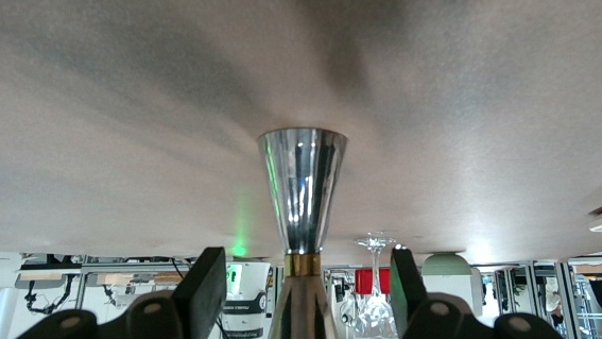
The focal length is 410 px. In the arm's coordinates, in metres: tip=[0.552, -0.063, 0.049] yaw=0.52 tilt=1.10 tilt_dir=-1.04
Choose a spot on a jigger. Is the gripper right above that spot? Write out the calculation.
Jigger: pixel (302, 156)
Going straight down, the gripper lands at: (306, 278)
Offset right in the picture: about -0.001 m
Offset up in the picture: about 0.013 m
Picture right, in the arm's axes = (cos(yaw), sin(yaw)) = (cos(0.52), sin(0.52)) = (0.868, 0.497)
Picture up, in the arm's axes = (-sin(yaw), cos(yaw)) = (-0.497, 0.868)
Move = offset right * picture right + offset up * picture up = -0.001 * (0.868, 0.497) + 0.013 * (-0.497, 0.868) = (-0.007, 0.011) m
New position = tip + move = (0.552, -0.063) + (-0.007, 0.011) = (0.545, -0.052) m
Distance to move = sqrt((-0.007)^2 + 0.011^2) = 0.013 m
Lined up (within 0.02 m)? 0.013 < 0.02, so yes
